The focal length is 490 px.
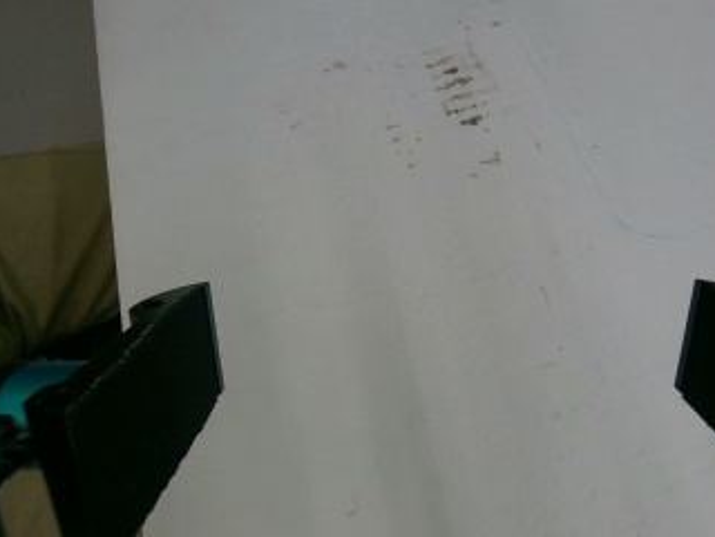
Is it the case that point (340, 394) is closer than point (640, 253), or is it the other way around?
point (340, 394)

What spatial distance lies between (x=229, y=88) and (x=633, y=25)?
308mm

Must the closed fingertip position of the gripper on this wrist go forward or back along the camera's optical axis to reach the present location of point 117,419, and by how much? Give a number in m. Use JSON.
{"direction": "back", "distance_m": 0.043}

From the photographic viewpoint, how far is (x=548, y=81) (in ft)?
1.11

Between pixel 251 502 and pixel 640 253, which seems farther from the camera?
pixel 640 253

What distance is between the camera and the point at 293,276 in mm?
289

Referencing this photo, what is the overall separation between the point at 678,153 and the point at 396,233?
203 millimetres

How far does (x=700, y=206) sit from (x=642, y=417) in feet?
0.48

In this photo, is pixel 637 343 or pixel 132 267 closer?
pixel 637 343

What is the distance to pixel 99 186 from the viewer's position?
0.46m

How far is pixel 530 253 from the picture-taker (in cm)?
29.0

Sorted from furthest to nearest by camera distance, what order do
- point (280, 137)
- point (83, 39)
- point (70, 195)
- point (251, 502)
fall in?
1. point (83, 39)
2. point (70, 195)
3. point (280, 137)
4. point (251, 502)

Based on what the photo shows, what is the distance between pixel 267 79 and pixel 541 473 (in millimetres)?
303

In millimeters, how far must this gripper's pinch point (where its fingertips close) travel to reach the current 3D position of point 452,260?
183

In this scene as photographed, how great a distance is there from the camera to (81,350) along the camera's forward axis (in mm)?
497

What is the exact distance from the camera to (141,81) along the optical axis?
1.136 ft

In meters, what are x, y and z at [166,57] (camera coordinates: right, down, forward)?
(-0.134, -0.150, 0.354)

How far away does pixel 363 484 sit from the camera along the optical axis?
246 millimetres

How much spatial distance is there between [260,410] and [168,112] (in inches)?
8.18

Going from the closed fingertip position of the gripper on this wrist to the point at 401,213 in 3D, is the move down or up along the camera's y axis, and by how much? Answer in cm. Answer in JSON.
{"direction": "up", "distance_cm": 4.1}

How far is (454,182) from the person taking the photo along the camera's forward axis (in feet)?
1.02

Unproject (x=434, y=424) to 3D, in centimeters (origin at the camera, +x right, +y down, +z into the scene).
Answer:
(4.1, 8.3, 25.6)

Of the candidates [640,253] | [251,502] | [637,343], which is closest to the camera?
[251,502]

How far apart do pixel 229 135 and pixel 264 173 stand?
1.54 inches

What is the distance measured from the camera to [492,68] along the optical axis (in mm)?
344

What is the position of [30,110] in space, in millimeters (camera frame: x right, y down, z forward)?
(-728, -353, 1140)

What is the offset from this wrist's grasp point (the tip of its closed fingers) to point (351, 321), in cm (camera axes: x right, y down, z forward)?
(-2.0, 2.3, 16.7)
